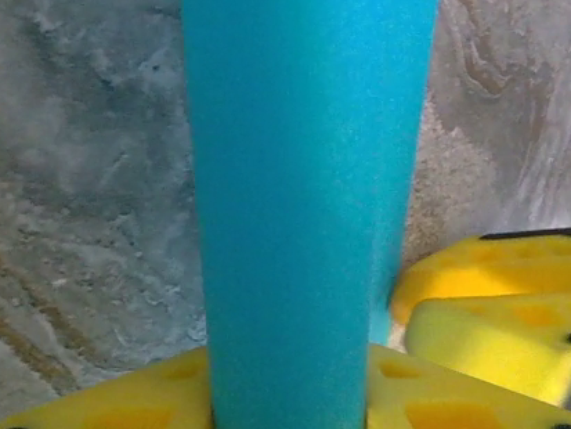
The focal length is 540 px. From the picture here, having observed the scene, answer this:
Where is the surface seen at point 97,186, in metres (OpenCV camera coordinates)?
(-0.029, -0.004, 0.084)

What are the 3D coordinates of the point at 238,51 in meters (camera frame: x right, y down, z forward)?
(-0.004, -0.013, 0.044)

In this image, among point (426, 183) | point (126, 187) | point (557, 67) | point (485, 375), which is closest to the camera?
point (126, 187)

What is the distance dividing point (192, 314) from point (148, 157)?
35mm

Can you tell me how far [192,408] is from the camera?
0.229 ft

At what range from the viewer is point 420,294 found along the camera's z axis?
6.09 inches

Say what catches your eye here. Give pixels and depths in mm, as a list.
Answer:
- paper (307, 114): 45 mm

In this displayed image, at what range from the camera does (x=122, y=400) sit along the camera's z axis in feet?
0.238

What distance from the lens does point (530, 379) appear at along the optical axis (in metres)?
0.118

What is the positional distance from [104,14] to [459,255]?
0.125 metres

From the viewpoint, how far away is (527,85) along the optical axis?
7.13 inches

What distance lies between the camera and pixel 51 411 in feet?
0.227

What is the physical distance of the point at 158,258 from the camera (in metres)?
0.097

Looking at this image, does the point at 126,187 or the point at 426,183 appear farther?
the point at 426,183

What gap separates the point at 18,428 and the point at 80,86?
0.045 m

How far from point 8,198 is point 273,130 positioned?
0.157 feet

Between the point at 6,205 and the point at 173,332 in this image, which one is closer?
the point at 6,205

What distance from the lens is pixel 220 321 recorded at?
0.058 m
